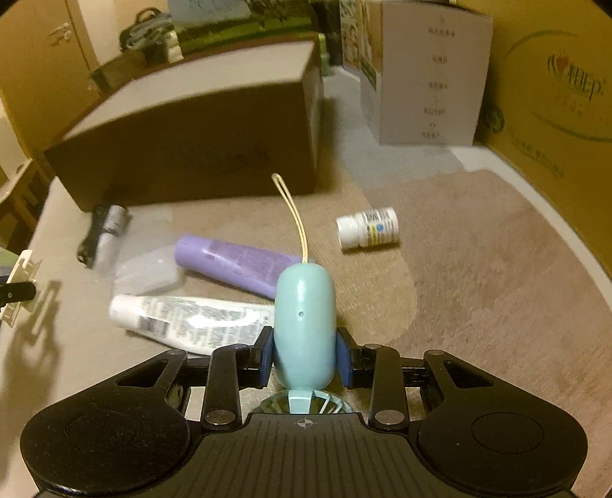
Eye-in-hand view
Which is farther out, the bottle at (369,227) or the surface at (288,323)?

The bottle at (369,227).

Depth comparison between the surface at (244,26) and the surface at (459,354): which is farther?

The surface at (244,26).

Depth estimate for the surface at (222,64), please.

38.3 centimetres.

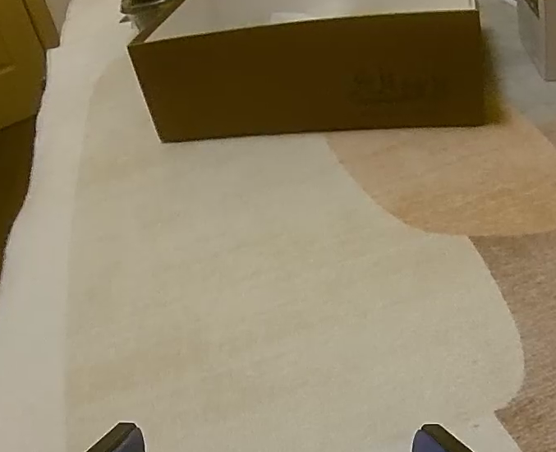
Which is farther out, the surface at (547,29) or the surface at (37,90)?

The surface at (37,90).

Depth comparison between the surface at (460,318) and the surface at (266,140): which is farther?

The surface at (266,140).

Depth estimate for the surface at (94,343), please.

44.0 centimetres.

